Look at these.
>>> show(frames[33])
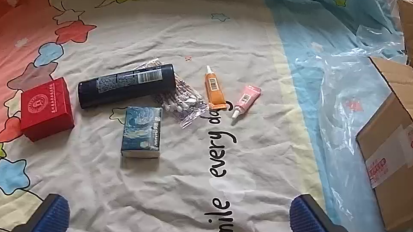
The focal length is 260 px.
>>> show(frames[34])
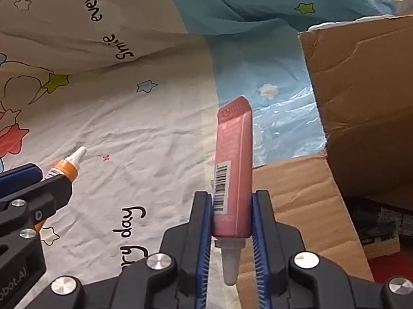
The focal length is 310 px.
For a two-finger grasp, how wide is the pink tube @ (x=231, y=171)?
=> 16 mm
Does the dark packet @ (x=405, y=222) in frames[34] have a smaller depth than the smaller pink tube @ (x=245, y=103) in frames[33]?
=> yes
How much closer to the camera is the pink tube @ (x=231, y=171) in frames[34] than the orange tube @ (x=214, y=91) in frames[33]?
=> 246 mm
